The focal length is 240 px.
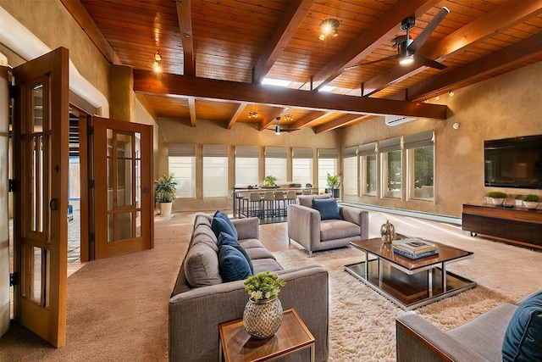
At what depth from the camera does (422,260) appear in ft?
7.62

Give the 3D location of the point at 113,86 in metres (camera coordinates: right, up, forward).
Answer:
(-2.61, 1.57, 3.92)

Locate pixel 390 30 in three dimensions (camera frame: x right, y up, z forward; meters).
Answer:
(1.50, 1.88, 2.96)

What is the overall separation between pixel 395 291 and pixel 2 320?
3367 millimetres

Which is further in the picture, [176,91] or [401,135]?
[401,135]

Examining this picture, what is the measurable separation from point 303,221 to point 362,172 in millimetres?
6376

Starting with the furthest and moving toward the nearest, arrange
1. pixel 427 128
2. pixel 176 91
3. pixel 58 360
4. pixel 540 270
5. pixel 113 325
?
1. pixel 427 128
2. pixel 176 91
3. pixel 540 270
4. pixel 113 325
5. pixel 58 360

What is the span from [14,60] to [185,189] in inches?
262

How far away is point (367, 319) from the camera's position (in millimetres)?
2014

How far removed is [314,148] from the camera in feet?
32.5

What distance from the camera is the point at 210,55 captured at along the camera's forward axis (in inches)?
161

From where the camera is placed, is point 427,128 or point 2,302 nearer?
point 2,302

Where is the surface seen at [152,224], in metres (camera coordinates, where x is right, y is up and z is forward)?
(-1.99, -0.72, 3.97)

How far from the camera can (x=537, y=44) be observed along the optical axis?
363 centimetres

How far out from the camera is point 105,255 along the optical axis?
3482 mm

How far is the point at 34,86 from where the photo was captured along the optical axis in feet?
6.24

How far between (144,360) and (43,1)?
3.24 m

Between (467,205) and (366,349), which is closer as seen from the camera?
(366,349)

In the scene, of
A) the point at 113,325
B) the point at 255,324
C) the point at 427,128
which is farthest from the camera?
the point at 427,128

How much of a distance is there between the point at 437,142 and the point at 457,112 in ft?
2.84

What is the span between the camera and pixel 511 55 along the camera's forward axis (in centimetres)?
396

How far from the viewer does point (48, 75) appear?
1.81 metres

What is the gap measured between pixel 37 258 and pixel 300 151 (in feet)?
27.2
